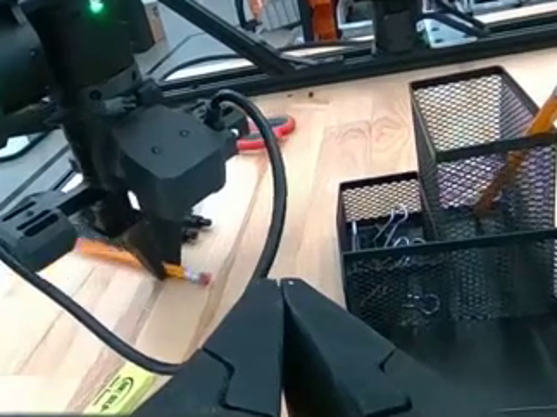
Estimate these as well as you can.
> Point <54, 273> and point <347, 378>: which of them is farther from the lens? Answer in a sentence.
Point <54, 273> is the more distant one.
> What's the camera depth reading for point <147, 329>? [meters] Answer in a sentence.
The camera is 0.36 meters from point <147, 329>.
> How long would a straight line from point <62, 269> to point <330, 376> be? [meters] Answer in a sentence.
It comes to 0.41 meters.
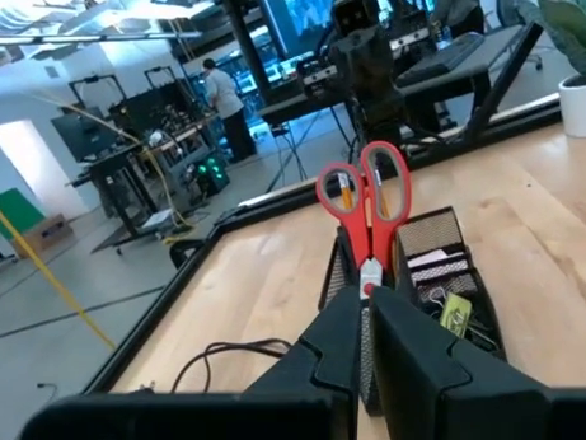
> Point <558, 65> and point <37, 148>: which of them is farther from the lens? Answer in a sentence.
Point <37, 148> is the more distant one.
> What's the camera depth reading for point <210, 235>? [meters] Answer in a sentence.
The camera is 0.81 meters from point <210, 235>.
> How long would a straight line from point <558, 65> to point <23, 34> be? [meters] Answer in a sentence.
It comes to 5.31 meters.
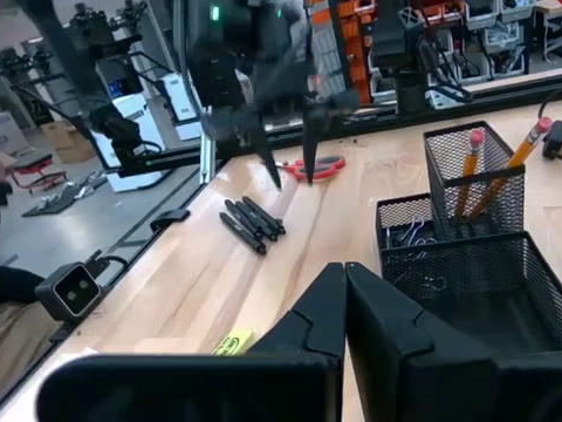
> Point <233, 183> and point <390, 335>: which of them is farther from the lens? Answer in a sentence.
Point <233, 183> is the more distant one.
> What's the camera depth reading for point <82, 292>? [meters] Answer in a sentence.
The camera is 0.42 meters from point <82, 292>.
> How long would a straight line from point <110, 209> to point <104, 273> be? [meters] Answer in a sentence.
It comes to 2.97 meters.
